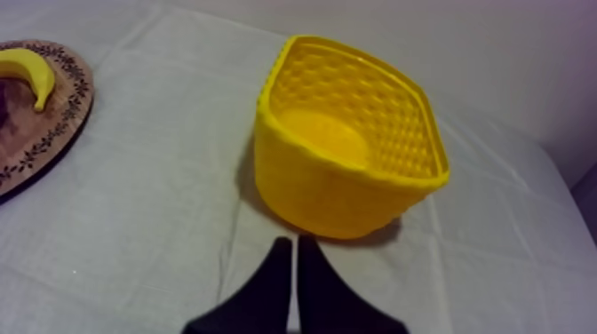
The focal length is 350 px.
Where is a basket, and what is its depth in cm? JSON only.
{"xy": [346, 182], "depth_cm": 25.5}
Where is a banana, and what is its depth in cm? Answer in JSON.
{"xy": [28, 70], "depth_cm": 29.5}
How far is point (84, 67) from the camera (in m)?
0.36
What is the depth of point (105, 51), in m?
0.42
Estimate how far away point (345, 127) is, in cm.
45.5
